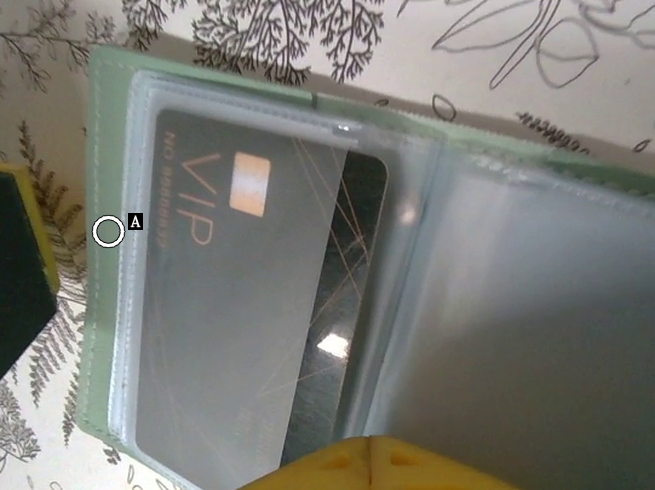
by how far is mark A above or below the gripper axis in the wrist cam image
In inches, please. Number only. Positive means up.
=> +1.2
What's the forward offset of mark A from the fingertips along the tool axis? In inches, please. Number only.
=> 2.0
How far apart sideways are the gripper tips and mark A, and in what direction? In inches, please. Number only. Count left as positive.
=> +2.8
